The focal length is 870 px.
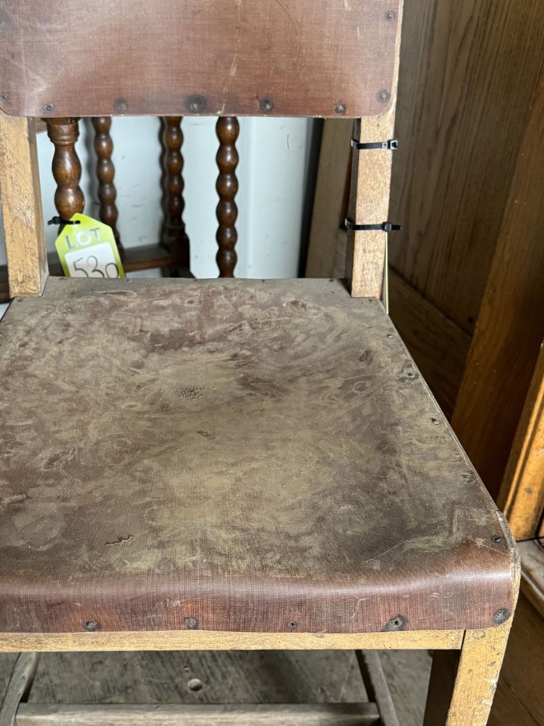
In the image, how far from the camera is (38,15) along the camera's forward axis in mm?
875

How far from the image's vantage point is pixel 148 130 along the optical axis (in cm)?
177

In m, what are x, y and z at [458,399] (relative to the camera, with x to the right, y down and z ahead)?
(0.25, 0.05, 1.17)

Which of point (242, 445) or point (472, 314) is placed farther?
point (472, 314)

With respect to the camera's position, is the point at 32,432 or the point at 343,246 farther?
the point at 343,246

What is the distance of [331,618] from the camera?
602 millimetres

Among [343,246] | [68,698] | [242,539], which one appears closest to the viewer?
[242,539]

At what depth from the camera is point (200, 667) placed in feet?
3.90

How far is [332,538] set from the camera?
0.62m

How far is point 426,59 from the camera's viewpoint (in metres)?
1.39

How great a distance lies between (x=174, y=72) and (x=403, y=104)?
2.13 feet

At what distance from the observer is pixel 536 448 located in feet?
3.16

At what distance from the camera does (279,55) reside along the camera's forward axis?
915 millimetres

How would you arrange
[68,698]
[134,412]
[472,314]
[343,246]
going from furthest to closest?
[343,246] > [472,314] > [68,698] > [134,412]

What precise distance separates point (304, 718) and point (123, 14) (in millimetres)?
771

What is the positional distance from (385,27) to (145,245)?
1053 millimetres

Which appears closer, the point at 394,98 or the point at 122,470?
the point at 122,470

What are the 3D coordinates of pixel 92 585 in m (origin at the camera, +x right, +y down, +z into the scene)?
(-0.12, 0.15, 0.58)

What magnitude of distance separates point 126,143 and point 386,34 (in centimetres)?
95

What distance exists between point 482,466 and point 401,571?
1.82 ft

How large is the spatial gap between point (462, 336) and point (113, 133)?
835mm

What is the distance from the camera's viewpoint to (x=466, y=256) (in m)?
1.34

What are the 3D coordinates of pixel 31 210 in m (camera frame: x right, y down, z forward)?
(-0.26, -0.16, 0.92)
